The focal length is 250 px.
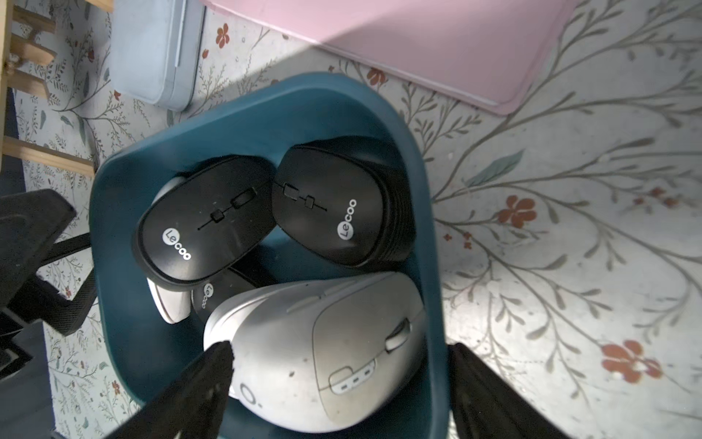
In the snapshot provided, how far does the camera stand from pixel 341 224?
13.0cm

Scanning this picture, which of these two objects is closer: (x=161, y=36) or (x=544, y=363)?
(x=544, y=363)

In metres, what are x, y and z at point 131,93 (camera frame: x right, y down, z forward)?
(-0.185, -0.100, 0.219)

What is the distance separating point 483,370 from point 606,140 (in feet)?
0.360

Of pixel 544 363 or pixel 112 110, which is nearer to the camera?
pixel 544 363

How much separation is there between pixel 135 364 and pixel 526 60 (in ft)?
1.015

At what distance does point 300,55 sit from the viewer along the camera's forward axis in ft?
0.564

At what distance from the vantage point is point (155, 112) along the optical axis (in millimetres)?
251

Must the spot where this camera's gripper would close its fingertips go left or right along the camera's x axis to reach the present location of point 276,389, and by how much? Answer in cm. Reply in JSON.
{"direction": "left", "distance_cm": 2.8}

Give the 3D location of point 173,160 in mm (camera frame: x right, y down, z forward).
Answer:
(-114, -34, 169)

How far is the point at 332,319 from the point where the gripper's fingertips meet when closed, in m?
0.015

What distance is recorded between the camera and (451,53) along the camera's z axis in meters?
0.130

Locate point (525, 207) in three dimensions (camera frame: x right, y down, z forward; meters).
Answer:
(0.093, -0.004, 0.123)

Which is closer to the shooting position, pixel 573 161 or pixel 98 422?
pixel 573 161

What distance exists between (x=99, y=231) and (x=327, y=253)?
0.173 m

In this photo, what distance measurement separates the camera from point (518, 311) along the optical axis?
0.416ft

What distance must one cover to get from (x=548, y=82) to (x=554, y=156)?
1.27 inches

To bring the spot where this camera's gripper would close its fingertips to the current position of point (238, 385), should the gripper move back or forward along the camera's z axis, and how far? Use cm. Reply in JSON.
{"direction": "forward", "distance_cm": 1.9}

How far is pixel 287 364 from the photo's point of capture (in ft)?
0.341

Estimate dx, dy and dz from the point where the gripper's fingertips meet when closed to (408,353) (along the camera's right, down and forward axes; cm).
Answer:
(3.2, 1.1, 2.2)

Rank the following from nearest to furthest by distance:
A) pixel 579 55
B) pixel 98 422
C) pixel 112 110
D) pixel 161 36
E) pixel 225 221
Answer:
pixel 579 55 < pixel 225 221 < pixel 161 36 < pixel 112 110 < pixel 98 422

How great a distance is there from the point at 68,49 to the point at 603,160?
55.4cm

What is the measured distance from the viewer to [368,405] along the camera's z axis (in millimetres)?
110

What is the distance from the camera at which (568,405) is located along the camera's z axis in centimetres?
12.0

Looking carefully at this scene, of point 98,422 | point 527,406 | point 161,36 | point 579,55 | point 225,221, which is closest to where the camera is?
point 527,406

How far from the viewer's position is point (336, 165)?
0.131 meters

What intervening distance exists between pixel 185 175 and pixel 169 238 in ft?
0.194
